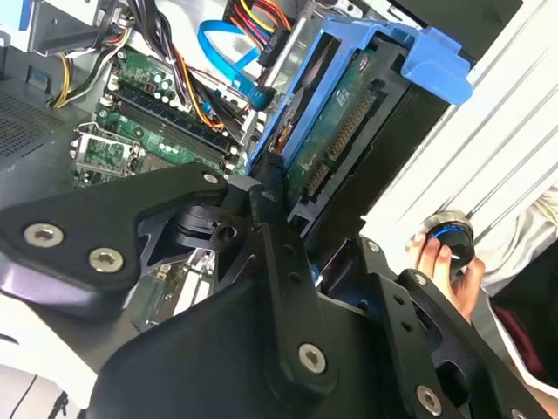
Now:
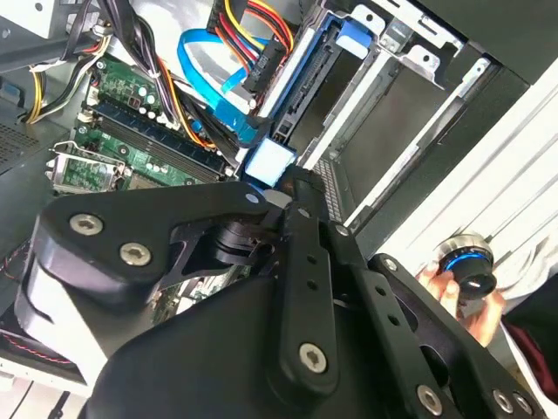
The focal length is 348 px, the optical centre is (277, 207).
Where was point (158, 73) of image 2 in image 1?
[174, 60]
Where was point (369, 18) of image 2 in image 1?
[350, 9]
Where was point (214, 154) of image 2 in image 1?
[221, 134]
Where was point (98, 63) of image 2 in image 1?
[119, 53]
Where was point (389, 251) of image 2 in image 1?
[379, 227]
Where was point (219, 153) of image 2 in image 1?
[225, 133]
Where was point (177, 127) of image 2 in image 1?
[188, 110]
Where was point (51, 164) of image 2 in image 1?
[75, 144]
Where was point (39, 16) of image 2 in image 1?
[87, 7]
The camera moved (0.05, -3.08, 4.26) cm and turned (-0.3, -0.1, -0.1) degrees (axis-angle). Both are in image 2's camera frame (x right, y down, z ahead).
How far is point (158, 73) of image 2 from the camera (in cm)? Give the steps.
Same point in image 1: (174, 60)
Lens distortion: small
With the camera's turn undone = (174, 60) rotated by (0.3, 0.1, 0.1) degrees = (175, 58)
Shift in x = 175 - 158 = 17 px
Pixels from centre = 175 - 277 = -102 px
Depth = (focal length * move right - pixels from centre * move ahead) / shift = (348 * 0.05 - (-102) * 4.26) / 17 = (17.4 - (-434.52)) / 17 = 451.92 / 17 = 26.6 cm
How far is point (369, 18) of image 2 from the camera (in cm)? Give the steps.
Same point in image 1: (350, 9)
Lens distortion: small
With the camera's turn undone = (350, 9) rotated by (0.3, 0.1, 0.1) degrees = (351, 7)
Shift in x = 351 - 369 = -18 px
Pixels from centre = 351 - 277 = 74 px
Depth = (focal length * move right - pixels from centre * move ahead) / shift = (348 * 0.05 - 74 * 4.26) / (-18) = (17.4 - 315.24) / (-18) = -297.84 / (-18) = 16.5 cm
